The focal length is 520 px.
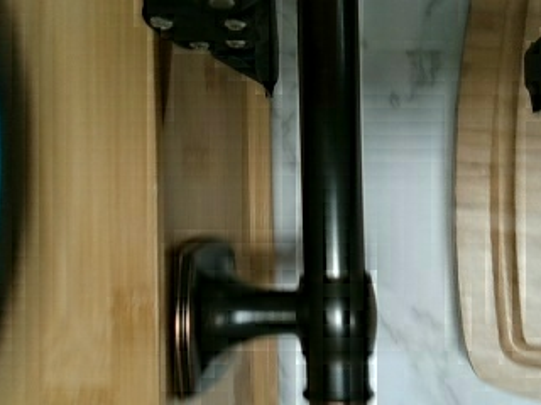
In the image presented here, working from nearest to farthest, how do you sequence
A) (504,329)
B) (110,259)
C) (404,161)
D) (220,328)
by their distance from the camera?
(110,259)
(220,328)
(504,329)
(404,161)

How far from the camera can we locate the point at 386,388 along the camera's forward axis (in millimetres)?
256

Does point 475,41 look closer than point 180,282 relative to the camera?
No

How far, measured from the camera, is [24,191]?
6.07 inches

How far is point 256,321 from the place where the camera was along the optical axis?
0.176m

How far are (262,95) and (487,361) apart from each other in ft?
0.526

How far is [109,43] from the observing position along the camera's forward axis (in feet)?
0.488

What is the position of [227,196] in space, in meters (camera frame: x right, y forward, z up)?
(-0.018, 0.217, 0.002)

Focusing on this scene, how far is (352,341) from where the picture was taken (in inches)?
6.67

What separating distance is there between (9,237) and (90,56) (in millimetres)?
57

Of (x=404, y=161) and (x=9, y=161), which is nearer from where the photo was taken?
(x=9, y=161)

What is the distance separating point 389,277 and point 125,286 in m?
0.148

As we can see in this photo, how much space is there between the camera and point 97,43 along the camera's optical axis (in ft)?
0.491

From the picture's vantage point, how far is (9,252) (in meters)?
0.155

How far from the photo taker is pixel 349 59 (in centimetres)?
17.7

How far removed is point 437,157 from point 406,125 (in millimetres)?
22

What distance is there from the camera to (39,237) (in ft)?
0.501

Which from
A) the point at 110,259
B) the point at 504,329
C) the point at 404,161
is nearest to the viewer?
the point at 110,259

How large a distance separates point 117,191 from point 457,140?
6.06 inches

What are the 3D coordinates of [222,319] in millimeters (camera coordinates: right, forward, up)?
(-16, 172, -38)

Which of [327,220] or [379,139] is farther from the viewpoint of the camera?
[379,139]

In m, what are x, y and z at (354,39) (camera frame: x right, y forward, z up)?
(0.029, 0.178, 0.056)

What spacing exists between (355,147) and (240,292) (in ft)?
0.208
